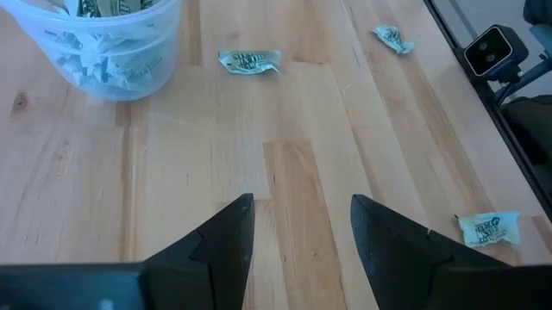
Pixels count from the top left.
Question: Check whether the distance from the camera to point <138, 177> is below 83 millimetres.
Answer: Nope

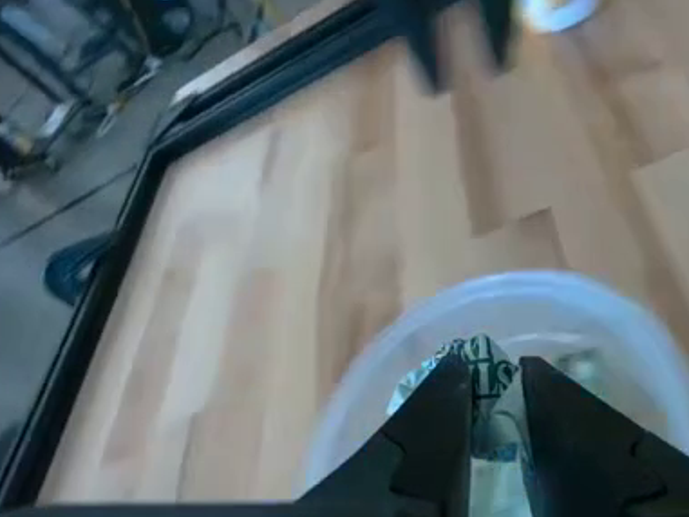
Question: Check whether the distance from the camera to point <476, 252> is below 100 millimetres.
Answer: Nope

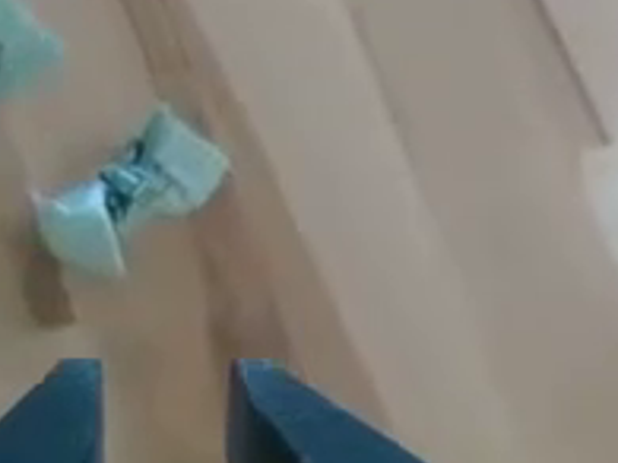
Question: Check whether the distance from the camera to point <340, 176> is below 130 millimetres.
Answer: Nope

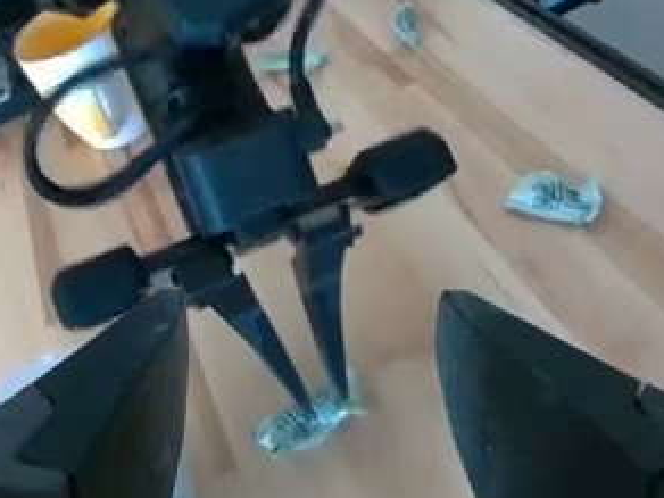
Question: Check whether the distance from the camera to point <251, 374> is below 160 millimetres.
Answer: Nope

